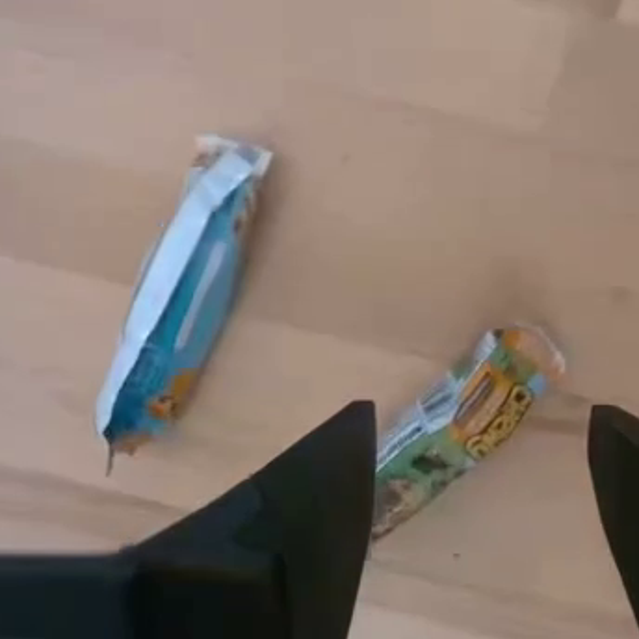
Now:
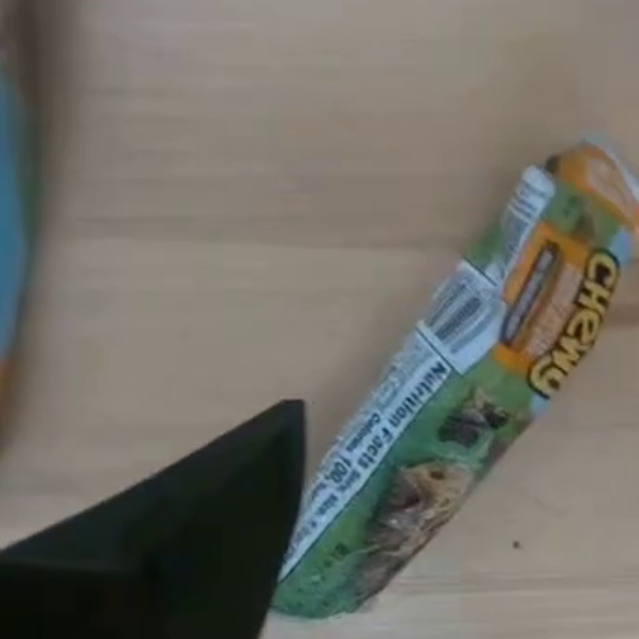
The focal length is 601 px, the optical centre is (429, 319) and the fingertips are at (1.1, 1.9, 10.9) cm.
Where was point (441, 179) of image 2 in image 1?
[443, 323]
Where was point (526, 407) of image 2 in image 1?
[462, 463]
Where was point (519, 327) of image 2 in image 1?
[463, 416]
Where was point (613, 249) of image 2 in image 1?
[530, 384]
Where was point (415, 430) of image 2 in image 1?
[399, 458]
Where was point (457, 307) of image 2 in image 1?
[439, 397]
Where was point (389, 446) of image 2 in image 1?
[384, 464]
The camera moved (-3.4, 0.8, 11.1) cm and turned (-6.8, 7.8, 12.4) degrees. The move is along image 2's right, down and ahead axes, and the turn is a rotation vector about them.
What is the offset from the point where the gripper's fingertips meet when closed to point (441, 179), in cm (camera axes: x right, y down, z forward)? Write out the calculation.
Same point in image 1: (443, 323)
Lens distortion: small
Corrected for the turn = (443, 323) rotated by (6.8, -7.8, -12.4) degrees = (354, 257)
Disparity in x = 354 - 441 = -87 px
Pixels from centre = 354 - 429 = -75 px
Depth = (focal length · move right - pixels from centre · move ahead) / disparity = (601 · (-3.4) - (-75) · 11.1) / (-87) = (-2043.4 - (-832.5)) / (-87) = -1210.9 / (-87) = 13.9 cm
Right of the camera = (x - centre x) · depth / focal length = (441 - 429) · 13.9 / 601 = 0.3 cm
Down from the camera = (y - centre y) · depth / focal length = (179 - 319) · 13.9 / 601 = -3.2 cm
Offset = (right, down, depth) - fingertips = (0.3, -3.2, 13.9) - (1.1, 1.9, 10.9) = (-0.8, -5.1, 3.0) cm
Is that point where the fingertips would close? no
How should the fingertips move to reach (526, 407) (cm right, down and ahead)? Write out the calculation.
Same point in image 1: (462, 463)
Lens distortion: small
Corrected for the turn = (462, 463) rotated by (6.8, -7.8, -12.4) degrees = (403, 388)
Disparity in x = 403 - 526 = -123 px
Pixels from centre = 403 - 429 = -26 px
Depth = (focal length · move right - pixels from centre · move ahead) / disparity = (601 · (-3.4) - (-26) · 11.1) / (-123) = (-2043.4 - (-288.6)) / (-123) = -1754.8 / (-123) = 14.3 cm
Right of the camera = (x - centre x) · depth / focal length = (526 - 429) · 14.3 / 601 = 2.3 cm
Down from the camera = (y - centre y) · depth / focal length = (407 - 319) · 14.3 / 601 = 2.1 cm
Offset = (right, down, depth) - fingertips = (2.3, 2.1, 14.3) - (1.1, 1.9, 10.9) = (1.2, 0.2, 3.4) cm
Is that point where the fingertips would close? no
